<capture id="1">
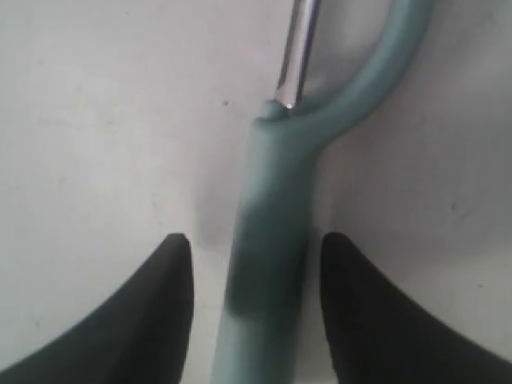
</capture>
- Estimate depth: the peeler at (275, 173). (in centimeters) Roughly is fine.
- ~11 centimeters.
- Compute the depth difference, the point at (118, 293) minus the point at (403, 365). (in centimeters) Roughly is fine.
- ~3 centimeters.
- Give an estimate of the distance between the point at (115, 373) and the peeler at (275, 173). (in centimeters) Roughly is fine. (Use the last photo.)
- ~6 centimeters.
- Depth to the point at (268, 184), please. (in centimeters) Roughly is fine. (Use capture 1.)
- ~11 centimeters.
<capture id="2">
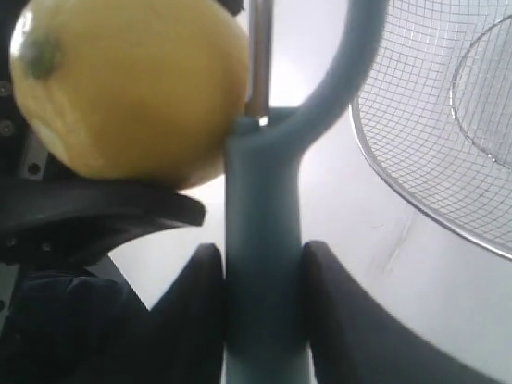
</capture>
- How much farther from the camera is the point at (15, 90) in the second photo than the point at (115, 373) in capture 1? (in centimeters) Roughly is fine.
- 3 centimeters.
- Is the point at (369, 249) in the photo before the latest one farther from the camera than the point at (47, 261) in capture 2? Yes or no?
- No.
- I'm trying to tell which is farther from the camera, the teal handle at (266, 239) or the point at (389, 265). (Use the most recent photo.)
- The point at (389, 265).
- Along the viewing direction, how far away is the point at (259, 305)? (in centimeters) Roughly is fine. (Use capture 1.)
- ~12 centimeters.
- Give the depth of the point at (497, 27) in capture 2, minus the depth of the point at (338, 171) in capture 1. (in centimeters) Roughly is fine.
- 20 centimeters.
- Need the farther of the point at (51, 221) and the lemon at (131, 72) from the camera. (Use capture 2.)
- The point at (51, 221).
